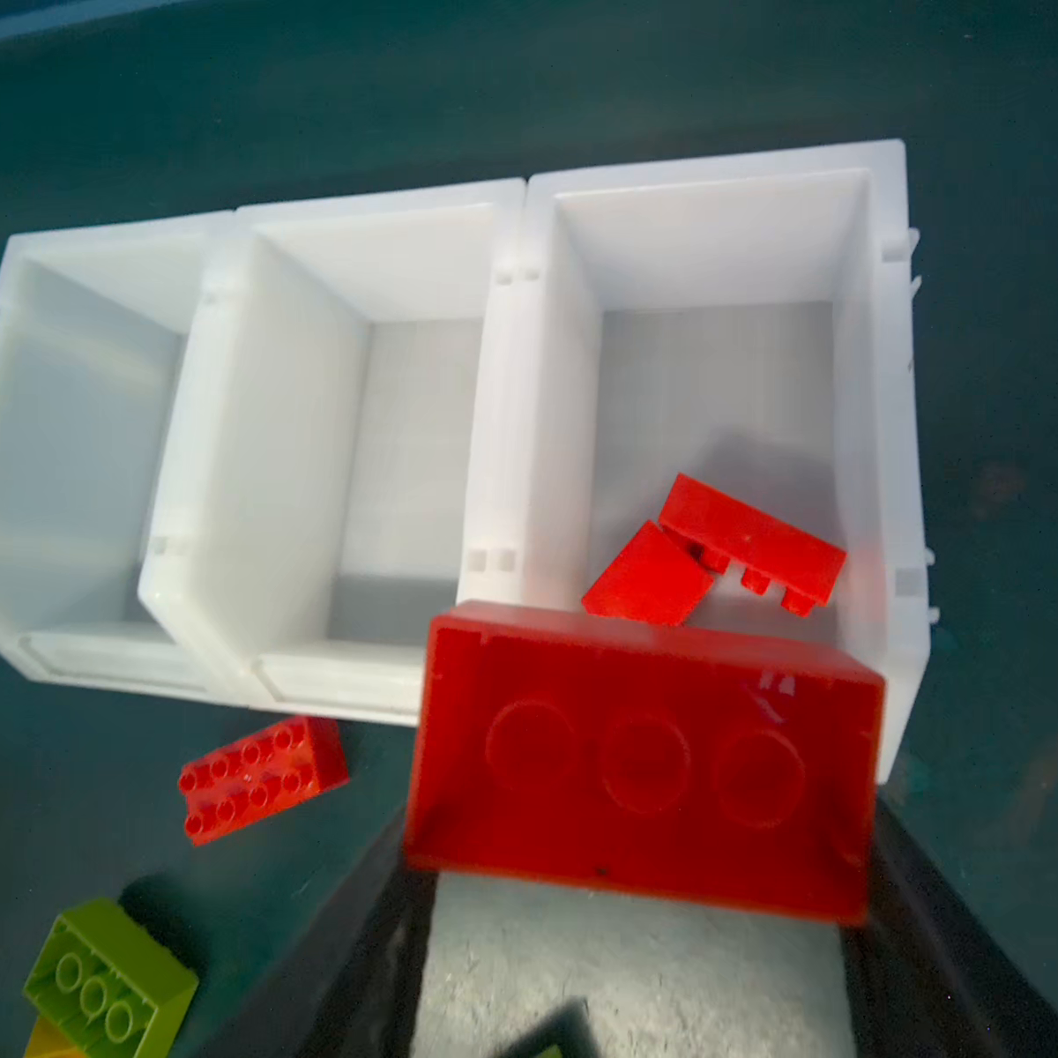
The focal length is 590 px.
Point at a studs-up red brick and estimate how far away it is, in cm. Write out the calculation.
Location: (285, 765)
Edge pixels: (188, 806), (339, 741)
Size in the image = √((339 − 188)² + (806 − 741)²) = 164 px
Real size ≈ 6.8 cm
Depth = focal length × real size ÷ size in the image = 590 × 6.8 ÷ 164 = 24.5 cm
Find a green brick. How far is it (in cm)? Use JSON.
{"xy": [108, 986], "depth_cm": 24.6}
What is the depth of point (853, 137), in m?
0.27
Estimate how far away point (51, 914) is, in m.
0.28
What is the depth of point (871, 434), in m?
0.17
